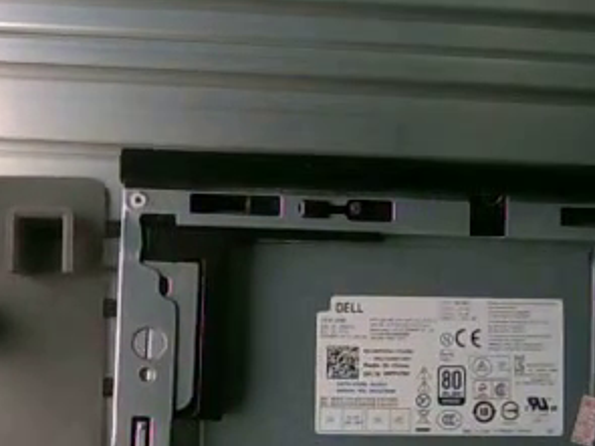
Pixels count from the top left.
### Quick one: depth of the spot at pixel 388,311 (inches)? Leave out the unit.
9.8

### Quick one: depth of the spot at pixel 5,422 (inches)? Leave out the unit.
14.8

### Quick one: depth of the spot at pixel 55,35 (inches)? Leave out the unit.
16.0

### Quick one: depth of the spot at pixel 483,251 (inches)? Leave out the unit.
10.0

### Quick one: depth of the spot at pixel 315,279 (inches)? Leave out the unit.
9.7

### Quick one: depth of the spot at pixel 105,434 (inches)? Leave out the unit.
15.2

